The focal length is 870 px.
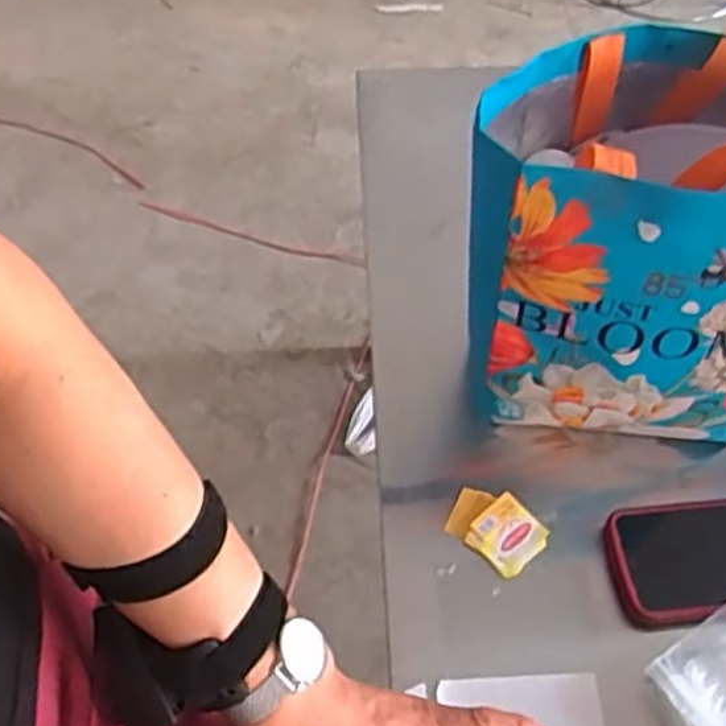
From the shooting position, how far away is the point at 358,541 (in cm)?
116.8

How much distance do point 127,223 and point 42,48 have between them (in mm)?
565

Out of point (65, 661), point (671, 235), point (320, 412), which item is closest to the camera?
point (65, 661)

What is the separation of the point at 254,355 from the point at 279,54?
78.4 cm

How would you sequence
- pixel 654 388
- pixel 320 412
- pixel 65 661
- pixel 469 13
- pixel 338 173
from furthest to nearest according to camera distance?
pixel 469 13
pixel 338 173
pixel 320 412
pixel 654 388
pixel 65 661

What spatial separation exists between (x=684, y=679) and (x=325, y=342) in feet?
2.90

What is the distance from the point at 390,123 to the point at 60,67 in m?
1.08

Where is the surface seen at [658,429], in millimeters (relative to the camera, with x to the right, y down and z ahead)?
(225, 51, 664)

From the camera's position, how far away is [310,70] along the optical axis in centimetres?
178.2

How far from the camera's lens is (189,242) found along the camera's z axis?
1.48 meters

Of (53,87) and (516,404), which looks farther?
(53,87)

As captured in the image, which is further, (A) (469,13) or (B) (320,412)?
(A) (469,13)

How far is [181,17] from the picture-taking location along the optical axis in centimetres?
184.2

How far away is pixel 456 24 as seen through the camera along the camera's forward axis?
6.097 ft

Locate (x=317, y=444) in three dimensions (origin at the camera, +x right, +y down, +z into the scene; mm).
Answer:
(-66, 118, 1260)

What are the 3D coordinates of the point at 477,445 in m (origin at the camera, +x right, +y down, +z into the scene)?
(0.096, 0.070, 0.728)

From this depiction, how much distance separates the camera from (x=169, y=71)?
5.681 ft

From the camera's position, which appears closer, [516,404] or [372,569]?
[516,404]

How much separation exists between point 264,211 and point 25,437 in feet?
3.91

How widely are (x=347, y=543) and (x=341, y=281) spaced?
1.512 feet

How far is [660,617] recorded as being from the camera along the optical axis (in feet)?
1.94

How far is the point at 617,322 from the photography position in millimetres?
574

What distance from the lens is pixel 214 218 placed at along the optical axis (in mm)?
1505
